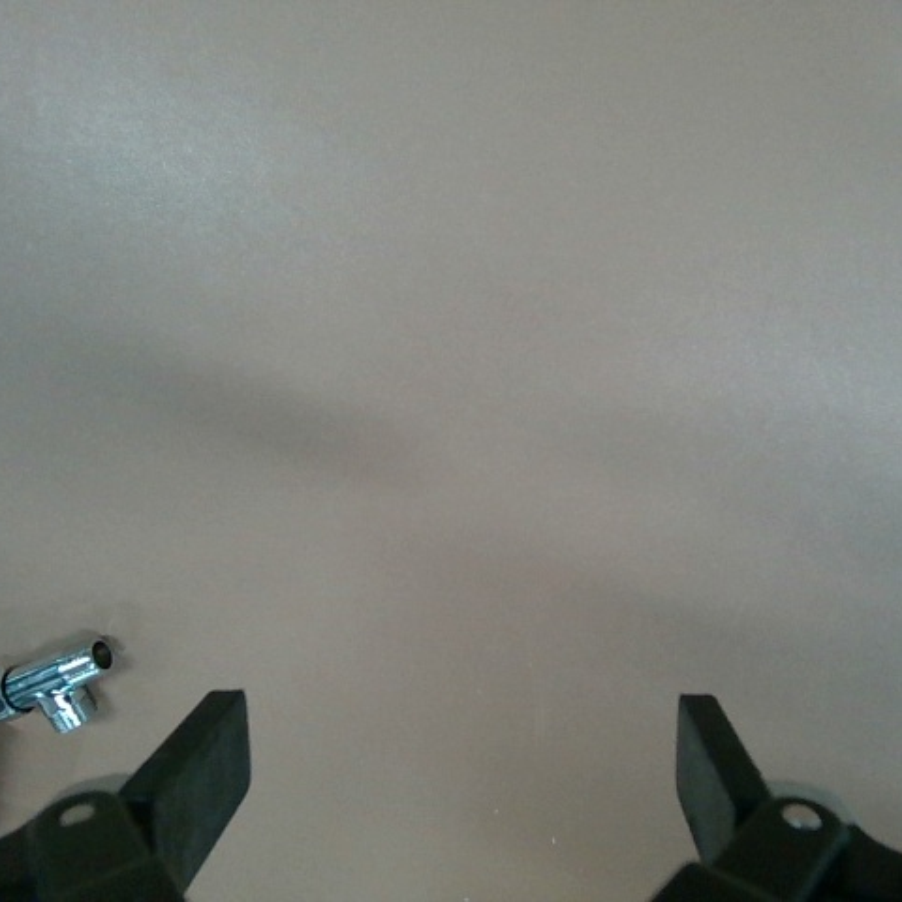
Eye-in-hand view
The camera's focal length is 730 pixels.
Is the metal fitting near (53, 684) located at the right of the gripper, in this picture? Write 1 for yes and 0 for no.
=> 0
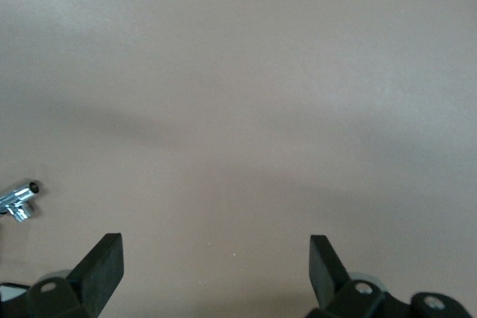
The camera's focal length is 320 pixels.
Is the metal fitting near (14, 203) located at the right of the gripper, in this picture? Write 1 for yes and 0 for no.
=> 0
